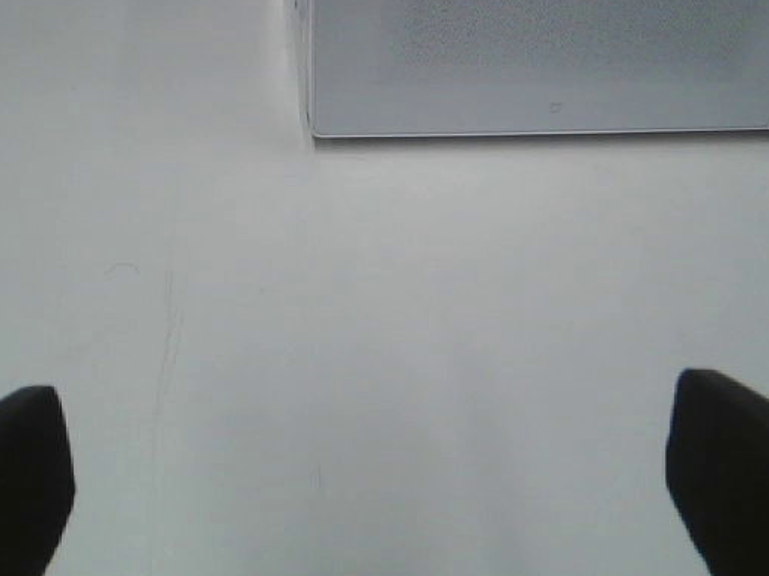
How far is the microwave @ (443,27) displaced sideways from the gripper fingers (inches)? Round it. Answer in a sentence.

The horizontal offset in the image from the tool tip to the microwave is 2 inches to the right.

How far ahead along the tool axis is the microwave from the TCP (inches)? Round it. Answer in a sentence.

For the fingertips to be even with the microwave, the arm must advance 16 inches.

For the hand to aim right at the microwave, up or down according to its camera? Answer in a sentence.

To line up on the microwave, the camera view shows the gripper should go up.

